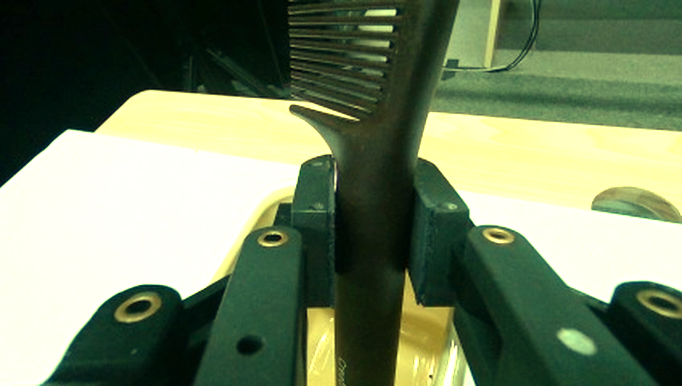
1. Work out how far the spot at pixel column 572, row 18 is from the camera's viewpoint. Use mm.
1378
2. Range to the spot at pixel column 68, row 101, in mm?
965
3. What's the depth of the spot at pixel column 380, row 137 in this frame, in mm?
86
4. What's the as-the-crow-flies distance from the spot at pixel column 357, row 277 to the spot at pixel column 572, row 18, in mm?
1731
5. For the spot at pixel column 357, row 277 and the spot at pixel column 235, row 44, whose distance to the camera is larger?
spot at pixel column 235, row 44
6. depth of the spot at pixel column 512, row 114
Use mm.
1148
